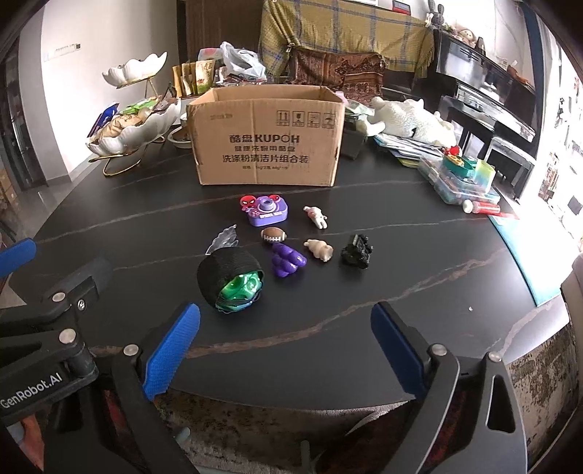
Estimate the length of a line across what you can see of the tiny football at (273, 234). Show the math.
Actual span: about 3.0 cm
Opposite edges: (261, 237), (285, 233)
Span in pixels = sqrt((285 - 261)^2 + (237 - 233)^2) = 24 px
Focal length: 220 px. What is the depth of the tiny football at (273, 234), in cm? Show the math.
Distance from the camera = focal length * actual span / span in pixels = 220 * 3.0 / 24 = 27.5 cm
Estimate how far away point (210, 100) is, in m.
0.355
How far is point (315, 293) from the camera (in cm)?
23.7
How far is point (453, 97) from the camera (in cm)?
93.5
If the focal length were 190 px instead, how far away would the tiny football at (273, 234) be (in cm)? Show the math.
Distance from the camera = focal length * actual span / span in pixels = 190 * 3.0 / 24 = 23.8 cm
